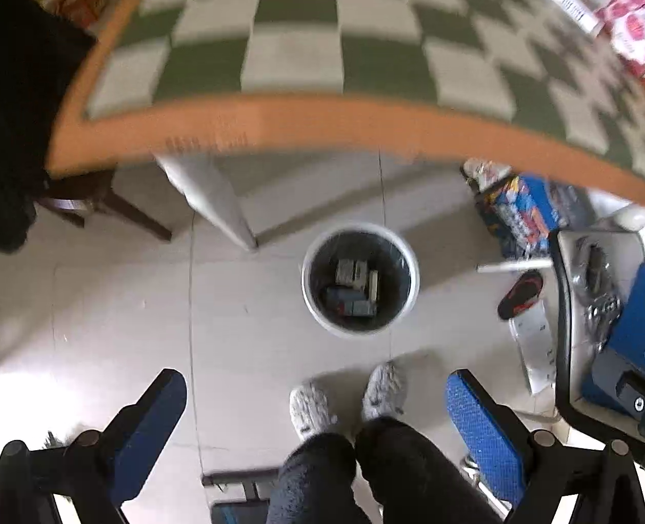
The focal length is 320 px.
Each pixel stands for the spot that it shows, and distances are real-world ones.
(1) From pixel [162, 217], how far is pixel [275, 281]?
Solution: The Euclidean distance from pixel [162, 217] to pixel [275, 281] measures 43 centimeters.
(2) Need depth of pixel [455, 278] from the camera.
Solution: The distance from the camera to pixel [455, 278] is 93 centimeters.
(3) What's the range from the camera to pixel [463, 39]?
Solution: Pixel [463, 39] is at a depth of 23 centimeters.
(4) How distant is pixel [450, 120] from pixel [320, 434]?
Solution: Pixel [320, 434] and pixel [450, 120] sit about 76 centimeters from each other.
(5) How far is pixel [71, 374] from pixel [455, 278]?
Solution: The distance of pixel [71, 374] from pixel [455, 278] is about 136 centimeters.
